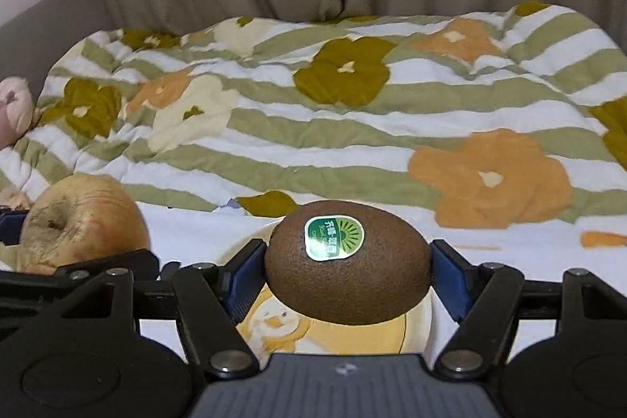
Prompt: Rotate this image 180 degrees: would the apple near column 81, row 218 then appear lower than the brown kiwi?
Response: Yes.

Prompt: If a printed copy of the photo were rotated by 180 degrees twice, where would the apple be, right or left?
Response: Left.

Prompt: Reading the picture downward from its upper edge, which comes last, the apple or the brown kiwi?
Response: The brown kiwi.

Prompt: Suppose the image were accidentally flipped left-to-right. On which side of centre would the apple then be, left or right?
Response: Right.

